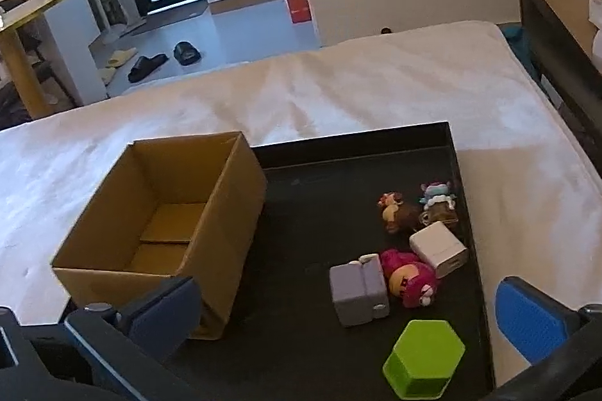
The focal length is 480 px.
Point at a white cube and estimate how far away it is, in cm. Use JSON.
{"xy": [436, 243], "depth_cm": 43.2}
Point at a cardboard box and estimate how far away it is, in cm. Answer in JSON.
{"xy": [175, 208], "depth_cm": 55.5}
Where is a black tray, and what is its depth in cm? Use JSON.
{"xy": [286, 353], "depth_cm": 38.7}
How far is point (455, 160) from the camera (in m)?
0.500
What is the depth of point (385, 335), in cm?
38.4
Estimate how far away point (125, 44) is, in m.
2.895
